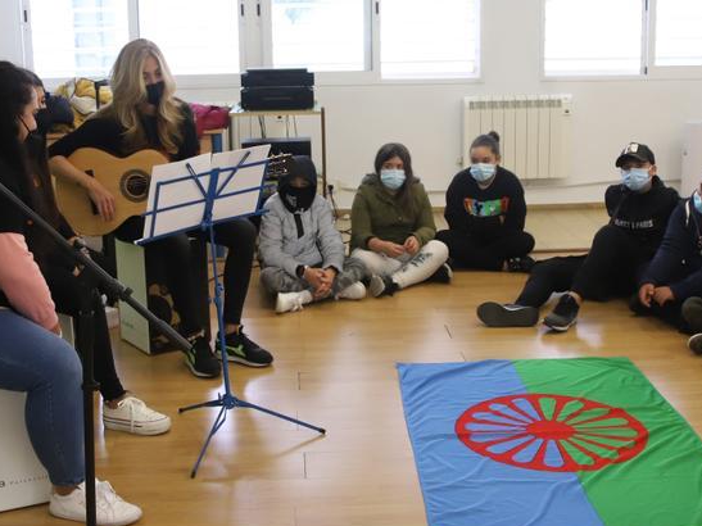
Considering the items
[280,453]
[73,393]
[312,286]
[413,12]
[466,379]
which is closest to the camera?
[73,393]

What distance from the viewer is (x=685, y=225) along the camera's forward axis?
4934 millimetres

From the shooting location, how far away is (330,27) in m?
7.35

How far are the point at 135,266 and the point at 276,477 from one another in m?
1.50

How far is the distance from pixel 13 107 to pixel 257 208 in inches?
47.0

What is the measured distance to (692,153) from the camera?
7528 mm

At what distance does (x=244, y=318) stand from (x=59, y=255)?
1.66m

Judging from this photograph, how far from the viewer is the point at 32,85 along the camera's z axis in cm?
295

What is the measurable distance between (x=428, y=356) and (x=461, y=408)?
24.9 inches

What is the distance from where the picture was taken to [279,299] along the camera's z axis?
5.21 metres

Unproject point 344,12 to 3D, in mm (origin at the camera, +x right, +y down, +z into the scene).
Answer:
(-47, -1766, 7339)

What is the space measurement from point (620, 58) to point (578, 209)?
1135 mm

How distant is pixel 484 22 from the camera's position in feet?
24.1

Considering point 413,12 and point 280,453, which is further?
point 413,12

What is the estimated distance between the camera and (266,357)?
4.45 metres

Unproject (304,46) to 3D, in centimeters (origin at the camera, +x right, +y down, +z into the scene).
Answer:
(-33, -153, 738)

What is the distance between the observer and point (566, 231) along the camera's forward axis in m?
6.99

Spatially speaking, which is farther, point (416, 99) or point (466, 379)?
point (416, 99)

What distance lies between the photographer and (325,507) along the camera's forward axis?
320cm

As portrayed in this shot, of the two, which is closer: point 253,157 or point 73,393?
point 73,393

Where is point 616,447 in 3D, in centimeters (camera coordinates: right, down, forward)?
(90, 62, 358)

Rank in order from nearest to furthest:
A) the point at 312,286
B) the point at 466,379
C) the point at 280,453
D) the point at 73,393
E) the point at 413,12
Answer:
the point at 73,393, the point at 280,453, the point at 466,379, the point at 312,286, the point at 413,12

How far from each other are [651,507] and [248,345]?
191 cm
